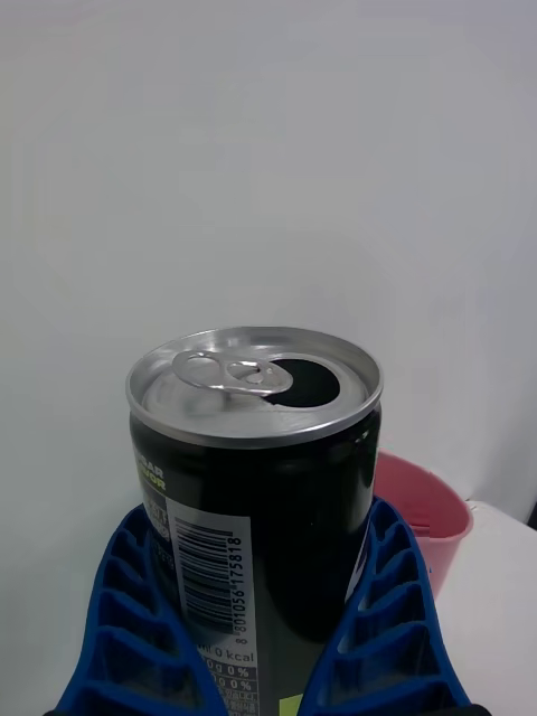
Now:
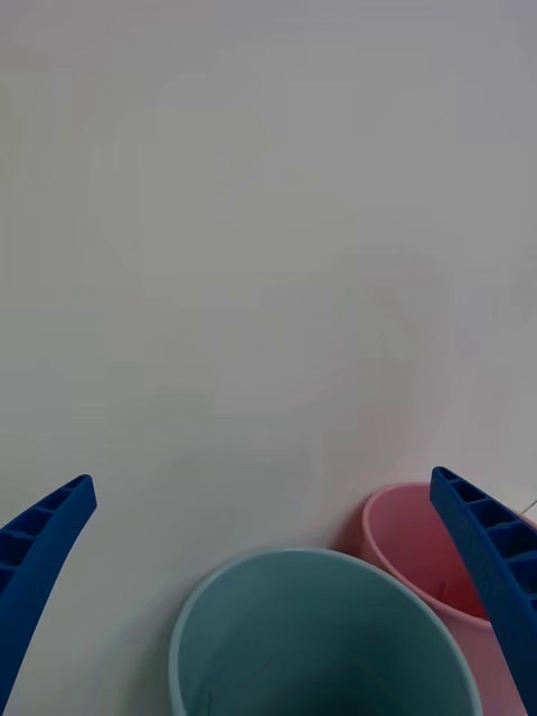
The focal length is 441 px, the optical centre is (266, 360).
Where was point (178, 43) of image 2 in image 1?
[209, 86]
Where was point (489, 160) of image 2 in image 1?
[429, 192]
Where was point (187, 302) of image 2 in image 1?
[194, 260]
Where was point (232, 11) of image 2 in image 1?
[246, 69]
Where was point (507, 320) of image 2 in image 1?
[441, 324]
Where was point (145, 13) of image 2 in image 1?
[191, 66]
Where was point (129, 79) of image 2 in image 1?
[175, 105]
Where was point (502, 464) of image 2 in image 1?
[435, 451]
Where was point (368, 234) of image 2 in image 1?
[329, 233]
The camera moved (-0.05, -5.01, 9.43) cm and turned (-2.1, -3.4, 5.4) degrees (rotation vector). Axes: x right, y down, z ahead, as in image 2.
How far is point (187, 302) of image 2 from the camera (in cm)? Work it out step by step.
In image 1: (194, 260)
Lens distortion: small
With the camera's turn undone = (194, 260) rotated by (2.1, 3.4, -5.4) degrees = (210, 250)
Disparity in y = 250 - 302 = -52 px
Pixels from centre = 250 - 360 = -110 px
Depth = (focal length · move down - pixels from centre · move ahead) / disparity = (441 · (-5.01) - (-110) · 9.43) / (-52) = (-2209.41 - (-1037.3)) / (-52) = -1172.11 / (-52) = 22.5 cm
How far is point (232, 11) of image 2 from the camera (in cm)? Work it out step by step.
In image 1: (246, 69)
Lens distortion: small
With the camera's turn undone = (246, 69) rotated by (2.1, 3.4, -5.4) degrees = (243, 48)
Disparity in y = 48 - 11 = 37 px
Pixels from centre = 48 - 360 = -312 px
Depth = (focal length · move down - pixels from centre · move ahead) / disparity = (441 · (-5.01) - (-312) · 9.43) / 37 = (-2209.41 - (-2942.16)) / 37 = 732.75 / 37 = 19.8 cm
